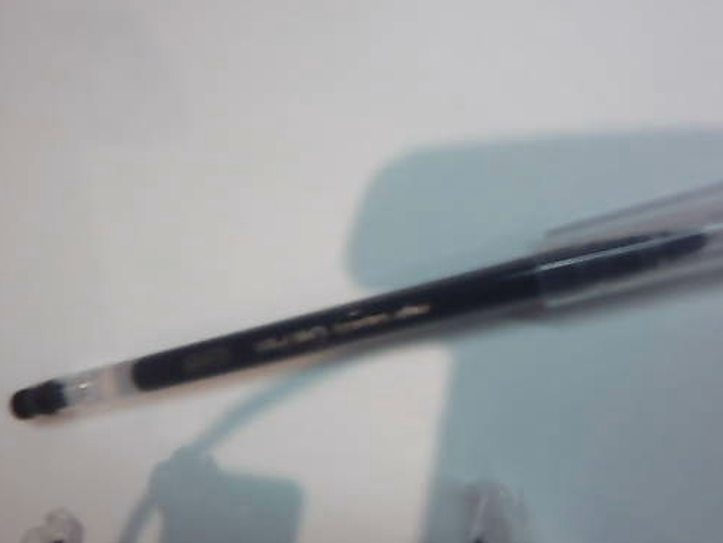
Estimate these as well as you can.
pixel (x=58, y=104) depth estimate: 16 centimetres
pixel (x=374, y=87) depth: 13 centimetres
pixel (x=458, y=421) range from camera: 12 centimetres
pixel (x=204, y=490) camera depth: 14 centimetres
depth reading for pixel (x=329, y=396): 13 centimetres
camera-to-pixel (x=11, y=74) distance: 17 centimetres
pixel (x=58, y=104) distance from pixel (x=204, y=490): 10 centimetres
